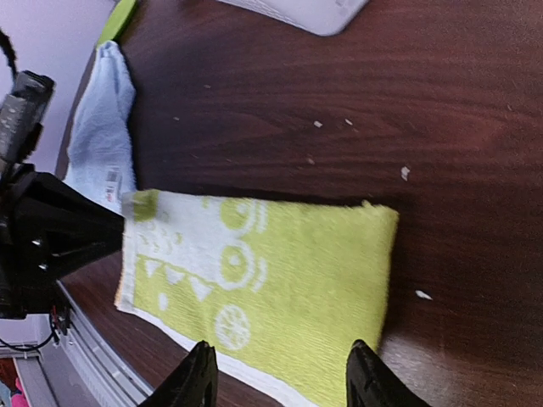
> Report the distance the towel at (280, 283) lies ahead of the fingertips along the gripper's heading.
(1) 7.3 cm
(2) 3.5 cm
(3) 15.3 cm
1
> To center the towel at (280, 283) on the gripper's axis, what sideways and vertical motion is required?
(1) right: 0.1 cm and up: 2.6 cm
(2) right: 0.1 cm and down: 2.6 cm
2
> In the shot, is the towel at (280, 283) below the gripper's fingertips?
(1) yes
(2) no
2
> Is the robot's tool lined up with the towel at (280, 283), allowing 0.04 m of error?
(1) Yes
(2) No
1
